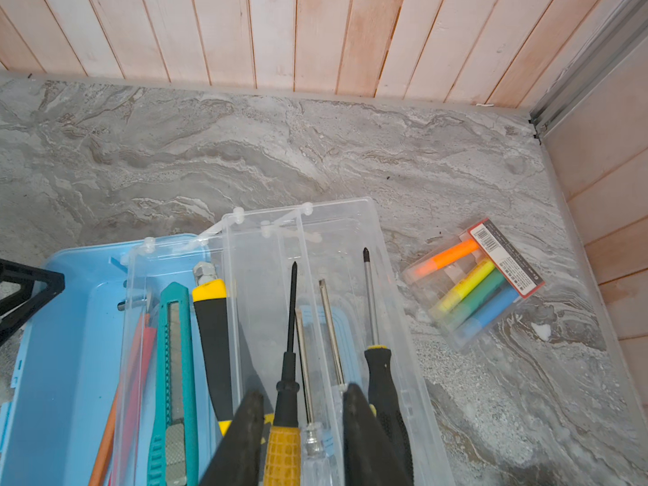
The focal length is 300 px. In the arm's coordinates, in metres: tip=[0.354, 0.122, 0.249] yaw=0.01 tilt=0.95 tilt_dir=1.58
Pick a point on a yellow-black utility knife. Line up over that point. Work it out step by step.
Yellow-black utility knife: at (213, 341)
Where the gripper would land: (292, 403)
Error right in the image ≈ -0.063 m
Error up in the image ≈ 0.042 m
Image right, in the arm's axes = (cos(yaw), sin(yaw)) = (cos(0.01), sin(0.01)) = (1.000, 0.010)
Image up, in the arm's axes = (-sin(yaw), cos(yaw)) = (-0.010, 1.000)
Move = error right · image right + error up · image up = -0.063 · (1.000, 0.010) + 0.042 · (-0.010, 1.000) = (-0.063, 0.041) m
New position = tip + move = (0.354, 0.122) + (-0.063, 0.041) = (0.291, 0.163) m
Distance to move = √((-0.063)² + 0.041²) = 0.075 m
Lined up before the move (within 0.02 m)? 0.075 ≥ 0.02, so no
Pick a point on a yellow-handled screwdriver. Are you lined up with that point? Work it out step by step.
Yellow-handled screwdriver: at (281, 458)
Where the gripper would land: (292, 403)
Error right in the image ≈ -0.006 m
Error up in the image ≈ -0.026 m
Image right, in the arm's axes = (cos(yaw), sin(yaw)) = (cos(0.01), sin(0.01)) = (1.000, 0.010)
Image up, in the arm's axes = (-sin(yaw), cos(yaw)) = (-0.010, 1.000)
Move = error right · image right + error up · image up = -0.006 · (1.000, 0.010) + (-0.026) · (-0.010, 1.000) = (-0.006, -0.026) m
New position = tip + move = (0.354, 0.122) + (-0.006, -0.026) = (0.348, 0.096) m
Distance to move = √((-0.006)² + (-0.026)²) = 0.027 m
Lined up (within 0.02 m)? 0.027 ≥ 0.02, so no
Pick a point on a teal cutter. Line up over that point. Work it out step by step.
Teal cutter: at (174, 363)
Where the gripper would land: (292, 403)
Error right in the image ≈ -0.093 m
Error up in the image ≈ 0.027 m
Image right, in the arm's axes = (cos(yaw), sin(yaw)) = (cos(0.01), sin(0.01)) = (1.000, 0.010)
Image up, in the arm's axes = (-sin(yaw), cos(yaw)) = (-0.010, 1.000)
Move = error right · image right + error up · image up = -0.093 · (1.000, 0.010) + 0.027 · (-0.010, 1.000) = (-0.093, 0.026) m
New position = tip + move = (0.354, 0.122) + (-0.093, 0.026) = (0.261, 0.148) m
Distance to move = √((-0.093)² + 0.026²) = 0.097 m
Lined up before the move (within 0.02 m)? 0.097 ≥ 0.02, so no
